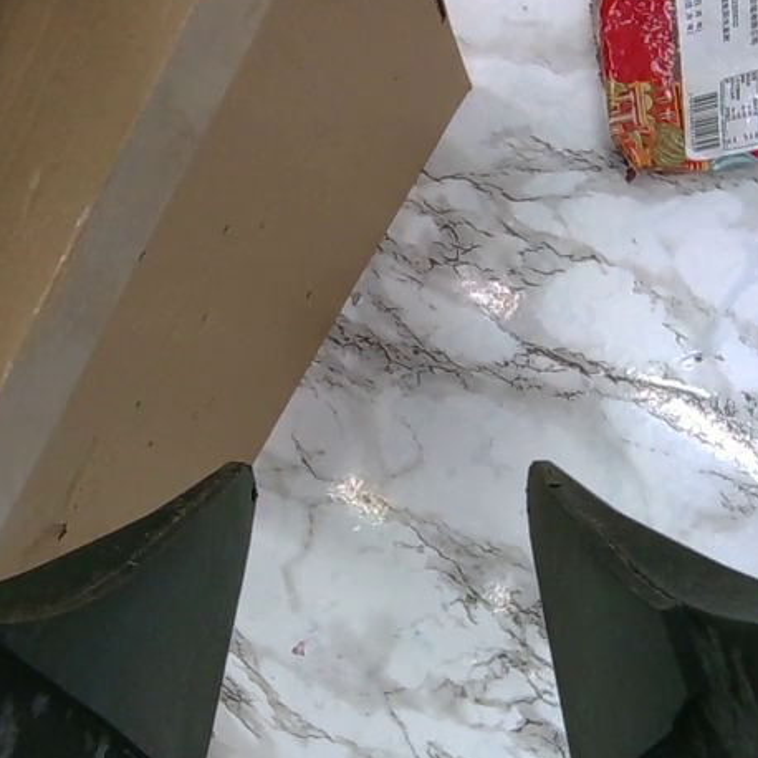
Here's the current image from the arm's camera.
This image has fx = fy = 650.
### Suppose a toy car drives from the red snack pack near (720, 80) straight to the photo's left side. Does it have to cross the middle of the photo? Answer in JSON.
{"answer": "yes"}

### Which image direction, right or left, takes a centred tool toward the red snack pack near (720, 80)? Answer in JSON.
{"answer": "right"}

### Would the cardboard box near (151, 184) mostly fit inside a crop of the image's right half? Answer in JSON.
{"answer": "no"}

